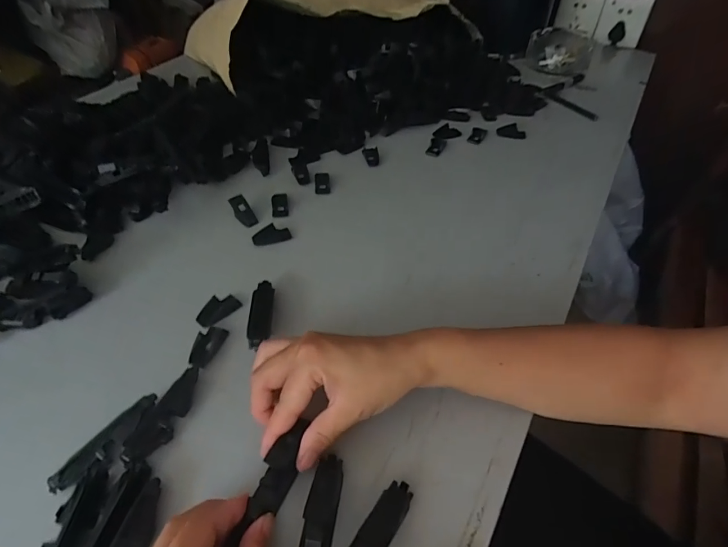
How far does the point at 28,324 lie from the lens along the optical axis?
14.75 inches

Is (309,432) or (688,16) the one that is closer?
(309,432)

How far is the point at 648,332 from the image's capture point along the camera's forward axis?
0.31 m

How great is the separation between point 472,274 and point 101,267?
1.248 ft

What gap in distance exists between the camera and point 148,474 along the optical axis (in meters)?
0.29

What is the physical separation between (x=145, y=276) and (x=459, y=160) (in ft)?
1.38

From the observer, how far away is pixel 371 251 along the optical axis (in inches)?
17.82

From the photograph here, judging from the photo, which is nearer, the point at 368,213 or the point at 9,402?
the point at 9,402

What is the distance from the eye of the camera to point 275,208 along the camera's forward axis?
0.50 metres

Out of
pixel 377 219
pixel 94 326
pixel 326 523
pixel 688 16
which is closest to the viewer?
pixel 326 523

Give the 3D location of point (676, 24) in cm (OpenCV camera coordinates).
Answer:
(61.3, -48.8, 86.0)

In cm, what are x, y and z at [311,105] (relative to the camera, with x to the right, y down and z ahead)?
(-7.9, -25.0, 63.6)

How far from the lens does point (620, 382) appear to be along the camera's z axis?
0.29m

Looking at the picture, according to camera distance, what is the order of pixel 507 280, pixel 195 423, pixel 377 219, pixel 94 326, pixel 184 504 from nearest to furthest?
pixel 184 504
pixel 195 423
pixel 94 326
pixel 507 280
pixel 377 219

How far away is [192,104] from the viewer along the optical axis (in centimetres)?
60.5

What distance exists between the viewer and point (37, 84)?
1483mm

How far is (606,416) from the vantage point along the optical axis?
12.39 inches

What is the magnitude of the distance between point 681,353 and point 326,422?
241 mm

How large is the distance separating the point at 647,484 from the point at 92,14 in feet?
6.88

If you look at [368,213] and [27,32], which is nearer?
[368,213]

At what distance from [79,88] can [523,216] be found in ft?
6.07

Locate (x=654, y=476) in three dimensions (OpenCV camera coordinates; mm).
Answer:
(360, 253, 538)

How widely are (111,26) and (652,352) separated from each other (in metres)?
2.06
